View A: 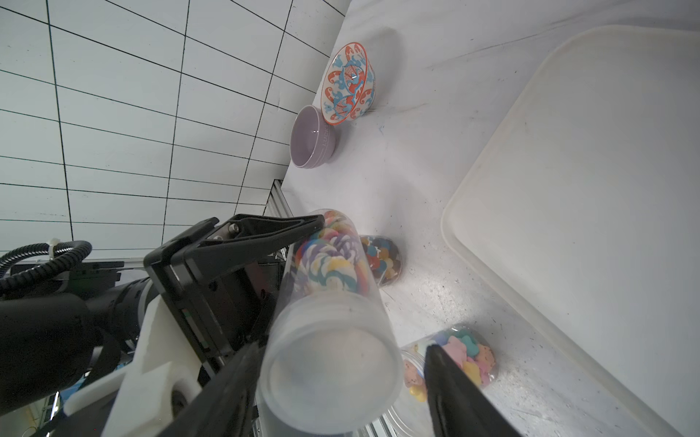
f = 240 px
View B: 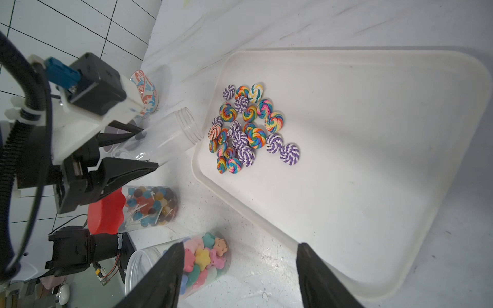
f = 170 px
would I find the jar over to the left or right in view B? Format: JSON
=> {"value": "left"}
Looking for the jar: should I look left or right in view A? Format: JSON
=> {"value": "right"}
